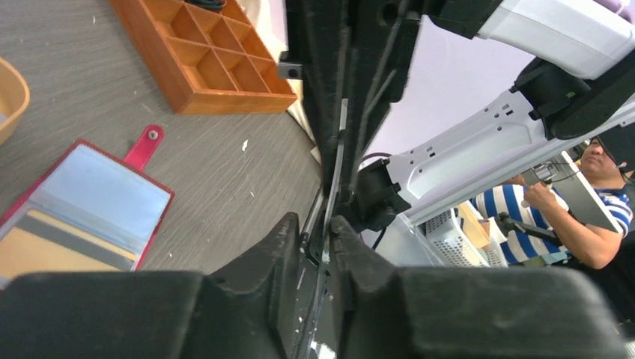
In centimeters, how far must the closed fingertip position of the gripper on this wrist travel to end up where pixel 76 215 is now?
22.9

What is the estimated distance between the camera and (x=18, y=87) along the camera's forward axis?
0.255 meters

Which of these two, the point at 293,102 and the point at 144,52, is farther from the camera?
the point at 293,102

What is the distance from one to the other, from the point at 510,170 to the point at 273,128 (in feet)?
1.776

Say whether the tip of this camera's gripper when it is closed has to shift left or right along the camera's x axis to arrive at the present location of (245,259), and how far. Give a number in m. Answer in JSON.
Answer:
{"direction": "left", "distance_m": 0.018}

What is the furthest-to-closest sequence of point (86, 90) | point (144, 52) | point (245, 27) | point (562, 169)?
1. point (562, 169)
2. point (245, 27)
3. point (144, 52)
4. point (86, 90)

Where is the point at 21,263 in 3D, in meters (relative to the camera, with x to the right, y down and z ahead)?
(-0.208, 0.058, 0.225)

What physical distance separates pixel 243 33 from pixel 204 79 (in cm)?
18.1

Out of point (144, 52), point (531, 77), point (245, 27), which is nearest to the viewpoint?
point (531, 77)

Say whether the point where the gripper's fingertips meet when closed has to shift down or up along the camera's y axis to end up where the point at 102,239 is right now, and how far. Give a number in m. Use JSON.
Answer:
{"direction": "down", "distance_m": 0.031}

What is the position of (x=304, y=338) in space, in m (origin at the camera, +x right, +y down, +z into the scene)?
(-0.015, 0.191, 0.392)

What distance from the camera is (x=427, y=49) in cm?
66.7

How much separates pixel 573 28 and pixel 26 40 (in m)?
0.524

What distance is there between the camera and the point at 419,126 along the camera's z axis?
2.479 feet

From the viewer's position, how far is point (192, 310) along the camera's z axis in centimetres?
3.3

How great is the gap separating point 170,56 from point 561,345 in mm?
466

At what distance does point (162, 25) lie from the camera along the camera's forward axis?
48.9cm

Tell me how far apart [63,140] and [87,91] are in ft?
0.246

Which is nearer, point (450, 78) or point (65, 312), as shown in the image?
point (65, 312)

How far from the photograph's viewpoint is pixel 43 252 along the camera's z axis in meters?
0.237

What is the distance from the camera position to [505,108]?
40.8cm

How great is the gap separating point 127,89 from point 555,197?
1471 mm

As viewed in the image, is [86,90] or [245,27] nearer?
[86,90]

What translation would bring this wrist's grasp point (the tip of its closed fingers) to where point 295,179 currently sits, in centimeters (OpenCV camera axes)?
(-3.5, -2.1, 41.7)

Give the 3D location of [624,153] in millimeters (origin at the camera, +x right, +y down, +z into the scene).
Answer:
(752, -68, 784)

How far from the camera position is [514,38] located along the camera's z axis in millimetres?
282

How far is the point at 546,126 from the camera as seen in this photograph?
1.252 feet
